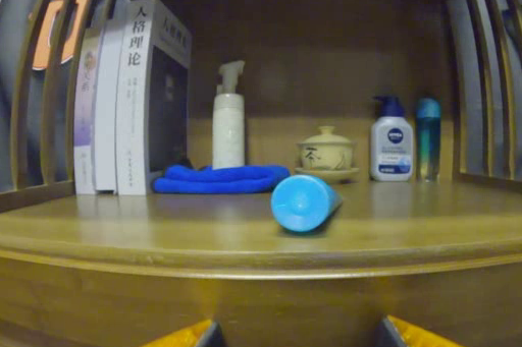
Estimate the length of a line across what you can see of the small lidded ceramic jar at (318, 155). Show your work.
Real span ≈ 7.1 cm
Edges: (299, 155), (354, 155)
Span in the image = 354 − 299 = 55 px
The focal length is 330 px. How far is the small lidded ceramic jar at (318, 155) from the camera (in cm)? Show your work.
Distance = focal length × real span / span in the image = 330 × 7.1 / 55 = 42.6 cm
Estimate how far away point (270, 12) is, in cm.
44.5
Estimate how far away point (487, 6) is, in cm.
31.4
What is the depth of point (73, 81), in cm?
30.3
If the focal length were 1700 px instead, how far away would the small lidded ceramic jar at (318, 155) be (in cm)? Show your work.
Distance = focal length × real span / span in the image = 1700 × 7.1 / 55 = 219.5 cm
